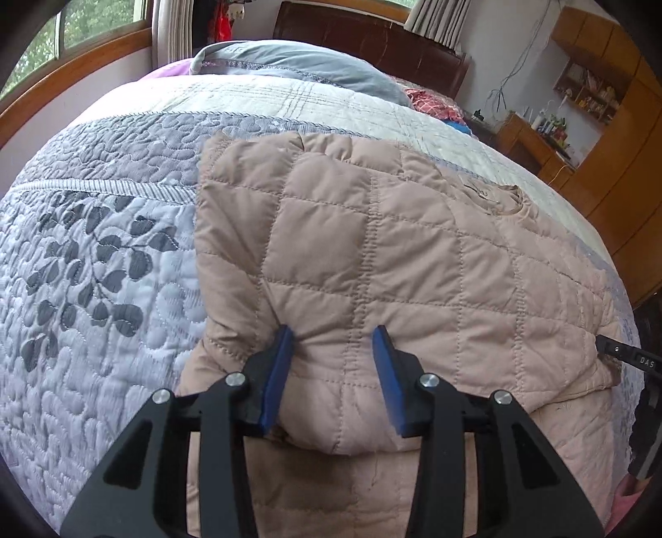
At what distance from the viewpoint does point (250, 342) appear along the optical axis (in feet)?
0.380

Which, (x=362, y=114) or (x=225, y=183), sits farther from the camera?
(x=362, y=114)

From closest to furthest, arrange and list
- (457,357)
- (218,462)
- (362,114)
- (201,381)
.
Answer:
1. (218,462)
2. (201,381)
3. (457,357)
4. (362,114)

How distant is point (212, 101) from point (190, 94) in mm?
69

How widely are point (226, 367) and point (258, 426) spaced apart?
0.053m

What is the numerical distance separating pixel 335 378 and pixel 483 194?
0.987 ft

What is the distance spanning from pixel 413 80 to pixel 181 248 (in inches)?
101.08

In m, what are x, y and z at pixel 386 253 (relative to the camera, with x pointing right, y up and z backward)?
(0.030, 0.011, -0.141)

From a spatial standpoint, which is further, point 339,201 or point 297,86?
point 297,86

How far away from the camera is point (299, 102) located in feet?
1.096

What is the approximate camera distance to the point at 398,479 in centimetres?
10.3

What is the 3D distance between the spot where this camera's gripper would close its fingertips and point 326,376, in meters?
0.019

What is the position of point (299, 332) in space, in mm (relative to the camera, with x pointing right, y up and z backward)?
(-17, -29, -125)

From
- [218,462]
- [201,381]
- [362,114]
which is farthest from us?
[362,114]

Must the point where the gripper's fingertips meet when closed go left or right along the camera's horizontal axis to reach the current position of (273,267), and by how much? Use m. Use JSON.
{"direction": "left", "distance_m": 0.031}

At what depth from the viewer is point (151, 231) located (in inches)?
5.99

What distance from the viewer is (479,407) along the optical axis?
66mm

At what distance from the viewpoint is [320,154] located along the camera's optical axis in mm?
180

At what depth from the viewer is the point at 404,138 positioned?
1.103 feet

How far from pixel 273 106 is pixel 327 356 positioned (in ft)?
1.172

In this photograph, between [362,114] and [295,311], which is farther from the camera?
[362,114]

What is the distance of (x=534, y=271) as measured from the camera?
0.156m

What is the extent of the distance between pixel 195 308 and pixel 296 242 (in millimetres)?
74

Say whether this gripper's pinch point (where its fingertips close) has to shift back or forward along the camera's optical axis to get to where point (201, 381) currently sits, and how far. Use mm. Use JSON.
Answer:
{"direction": "back", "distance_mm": 30}

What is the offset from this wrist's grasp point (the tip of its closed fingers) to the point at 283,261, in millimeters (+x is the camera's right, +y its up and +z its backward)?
(-26, 41, -2)

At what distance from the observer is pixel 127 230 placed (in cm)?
14.6

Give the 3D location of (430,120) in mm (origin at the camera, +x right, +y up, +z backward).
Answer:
(198, 310, -422)
